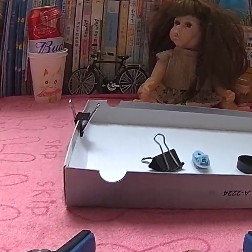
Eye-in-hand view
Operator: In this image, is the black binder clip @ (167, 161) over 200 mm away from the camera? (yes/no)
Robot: yes
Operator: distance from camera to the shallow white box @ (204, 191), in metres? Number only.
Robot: 0.230
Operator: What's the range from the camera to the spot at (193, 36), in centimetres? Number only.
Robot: 52.6
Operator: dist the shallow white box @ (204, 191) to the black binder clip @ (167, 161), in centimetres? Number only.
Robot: 7.4
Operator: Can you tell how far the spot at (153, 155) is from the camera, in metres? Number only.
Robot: 0.338
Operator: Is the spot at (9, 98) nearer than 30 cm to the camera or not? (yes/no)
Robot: no
